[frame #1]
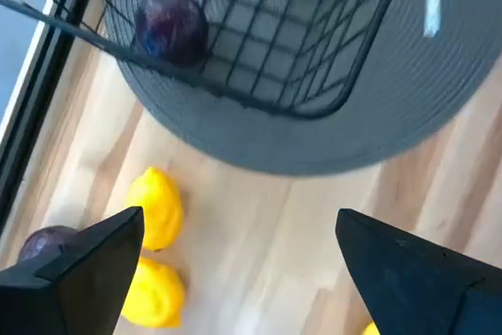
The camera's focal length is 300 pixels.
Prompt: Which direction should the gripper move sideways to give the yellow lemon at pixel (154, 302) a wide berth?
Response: right

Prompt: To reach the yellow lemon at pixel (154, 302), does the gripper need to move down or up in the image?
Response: down

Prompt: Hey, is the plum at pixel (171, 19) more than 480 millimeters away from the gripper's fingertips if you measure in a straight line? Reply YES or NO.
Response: NO

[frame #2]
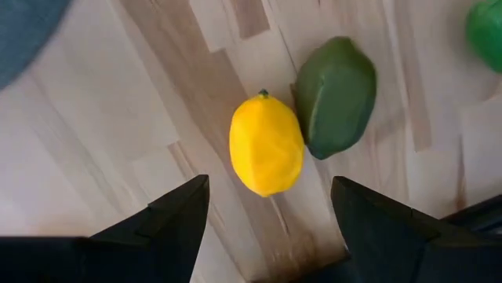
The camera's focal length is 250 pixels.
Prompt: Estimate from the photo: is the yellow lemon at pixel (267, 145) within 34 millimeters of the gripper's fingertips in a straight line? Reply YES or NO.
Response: NO

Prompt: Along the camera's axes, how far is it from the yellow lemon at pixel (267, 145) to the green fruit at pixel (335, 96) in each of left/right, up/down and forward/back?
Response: right by 40 millimeters, then up by 29 millimeters, then back by 2 millimeters

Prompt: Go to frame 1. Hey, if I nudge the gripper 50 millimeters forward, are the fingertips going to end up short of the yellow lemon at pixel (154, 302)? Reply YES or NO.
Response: YES

